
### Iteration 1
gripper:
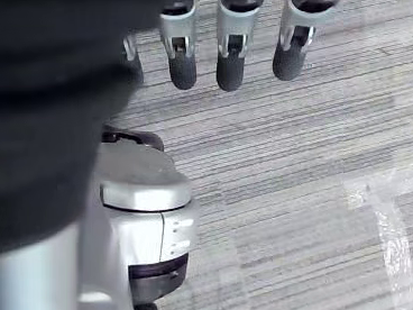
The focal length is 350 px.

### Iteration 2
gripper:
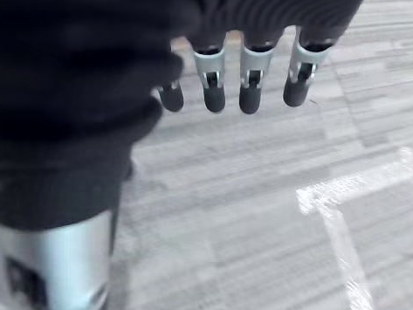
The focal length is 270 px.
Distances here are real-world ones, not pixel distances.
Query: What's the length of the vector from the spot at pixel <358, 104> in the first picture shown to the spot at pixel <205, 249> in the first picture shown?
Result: 37.7 cm
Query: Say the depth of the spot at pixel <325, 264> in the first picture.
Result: 67.9 cm
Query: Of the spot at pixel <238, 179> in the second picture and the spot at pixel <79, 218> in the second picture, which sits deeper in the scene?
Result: the spot at pixel <238, 179> in the second picture
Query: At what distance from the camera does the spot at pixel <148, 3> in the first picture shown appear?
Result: 8.7 cm
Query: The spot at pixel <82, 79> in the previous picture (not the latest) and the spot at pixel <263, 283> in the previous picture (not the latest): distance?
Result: 62.1 cm
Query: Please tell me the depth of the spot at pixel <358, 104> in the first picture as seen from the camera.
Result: 65.4 cm
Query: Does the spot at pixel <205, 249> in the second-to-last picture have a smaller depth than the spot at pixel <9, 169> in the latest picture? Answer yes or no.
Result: no
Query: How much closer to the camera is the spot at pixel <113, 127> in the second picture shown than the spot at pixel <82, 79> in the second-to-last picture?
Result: 2.6 cm
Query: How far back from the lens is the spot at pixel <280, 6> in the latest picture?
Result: 7.0 cm
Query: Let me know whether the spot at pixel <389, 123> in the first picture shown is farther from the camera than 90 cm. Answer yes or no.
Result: no
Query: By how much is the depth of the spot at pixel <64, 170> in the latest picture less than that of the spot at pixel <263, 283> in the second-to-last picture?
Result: 57.9 cm
